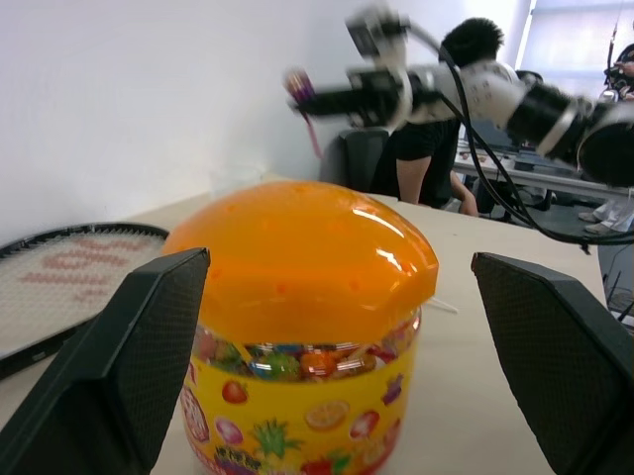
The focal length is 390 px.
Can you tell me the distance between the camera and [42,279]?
1.586 feet

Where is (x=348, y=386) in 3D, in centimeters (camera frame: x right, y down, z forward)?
(1.4, 6.2, 16.3)

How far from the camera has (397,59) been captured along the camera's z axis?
1.204ft

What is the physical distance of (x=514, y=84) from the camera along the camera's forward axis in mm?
371

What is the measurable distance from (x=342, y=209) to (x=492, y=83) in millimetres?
282

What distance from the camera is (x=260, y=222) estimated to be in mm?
172

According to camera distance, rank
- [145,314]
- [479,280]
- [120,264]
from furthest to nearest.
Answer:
[120,264] → [479,280] → [145,314]

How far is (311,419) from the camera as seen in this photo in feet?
0.546

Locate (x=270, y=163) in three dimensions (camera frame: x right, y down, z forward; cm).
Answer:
(-11.8, -20.7, 107.4)

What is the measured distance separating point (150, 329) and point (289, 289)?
0.272 ft

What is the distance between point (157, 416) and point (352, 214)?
0.129 metres

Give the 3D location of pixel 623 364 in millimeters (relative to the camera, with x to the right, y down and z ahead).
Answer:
(47, 19, 57)

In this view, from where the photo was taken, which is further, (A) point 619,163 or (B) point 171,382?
(A) point 619,163

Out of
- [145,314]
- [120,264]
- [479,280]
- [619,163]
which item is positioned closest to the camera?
[145,314]

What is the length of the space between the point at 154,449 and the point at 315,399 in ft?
0.337

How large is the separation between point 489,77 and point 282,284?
33.9 cm

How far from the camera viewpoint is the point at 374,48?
0.366m

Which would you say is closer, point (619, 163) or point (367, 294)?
point (367, 294)

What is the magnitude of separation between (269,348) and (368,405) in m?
0.053

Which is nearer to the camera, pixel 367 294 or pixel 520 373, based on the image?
pixel 520 373

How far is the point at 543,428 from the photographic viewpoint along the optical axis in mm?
73

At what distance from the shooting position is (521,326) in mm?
81

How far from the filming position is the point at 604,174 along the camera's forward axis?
34.3 centimetres
